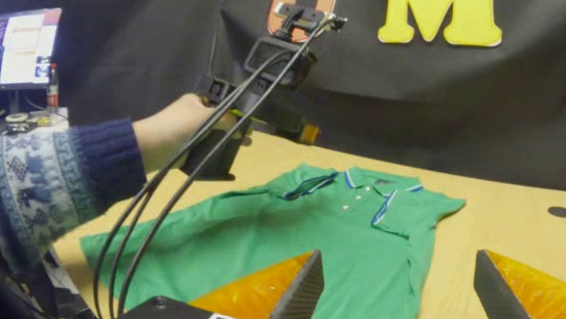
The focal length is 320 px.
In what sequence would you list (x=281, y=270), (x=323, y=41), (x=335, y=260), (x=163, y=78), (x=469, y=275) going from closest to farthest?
(x=281, y=270) → (x=469, y=275) → (x=335, y=260) → (x=323, y=41) → (x=163, y=78)

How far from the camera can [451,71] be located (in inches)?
23.97

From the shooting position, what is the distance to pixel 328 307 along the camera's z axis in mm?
309

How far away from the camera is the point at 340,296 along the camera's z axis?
0.33 metres

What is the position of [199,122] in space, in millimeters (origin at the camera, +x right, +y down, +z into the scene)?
(-95, -42, 332)

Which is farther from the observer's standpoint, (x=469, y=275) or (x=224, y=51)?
(x=224, y=51)

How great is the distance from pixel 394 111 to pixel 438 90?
0.14 m

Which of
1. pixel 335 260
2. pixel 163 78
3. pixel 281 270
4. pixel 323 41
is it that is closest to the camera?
pixel 281 270

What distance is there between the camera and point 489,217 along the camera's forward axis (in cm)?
43.4

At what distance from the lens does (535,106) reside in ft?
1.61

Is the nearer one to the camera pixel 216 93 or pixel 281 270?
pixel 281 270

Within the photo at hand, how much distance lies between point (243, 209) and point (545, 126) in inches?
25.91

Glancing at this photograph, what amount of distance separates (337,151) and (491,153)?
0.45 m

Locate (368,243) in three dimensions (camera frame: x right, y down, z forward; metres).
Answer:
(0.115, 0.140, 0.423)

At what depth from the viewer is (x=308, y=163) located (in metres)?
0.76

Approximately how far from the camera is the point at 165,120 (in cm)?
32.6

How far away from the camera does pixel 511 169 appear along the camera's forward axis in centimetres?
57.4

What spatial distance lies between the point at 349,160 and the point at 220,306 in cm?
70.0

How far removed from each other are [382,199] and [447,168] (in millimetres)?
283

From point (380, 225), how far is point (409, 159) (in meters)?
0.39

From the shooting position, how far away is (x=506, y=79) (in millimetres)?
520

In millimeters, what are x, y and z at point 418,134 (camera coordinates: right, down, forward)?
(345, -69, 728)

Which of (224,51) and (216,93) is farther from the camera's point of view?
(224,51)
